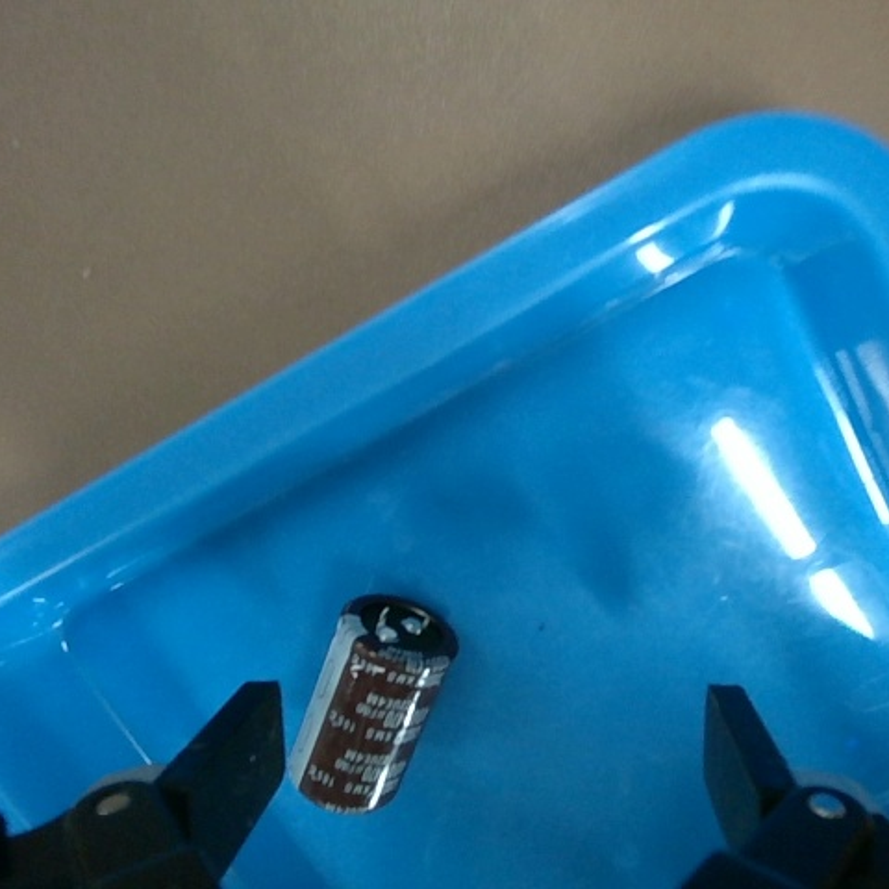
What translation, sideways and vertical only, points the jaws at the dark cylindrical capacitor in inches? No need to be exact.

left: 1 in; up: 1 in

How far should the hand move laterally to line up with the tray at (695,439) in inches? No need to be exact.

right: 2 in

For this image, determine the depth of the tray. In inches, please. No need to be exact.

7 in

What distance separates the dark cylindrical capacitor from the camera in inches? No need to be exact.

7 in

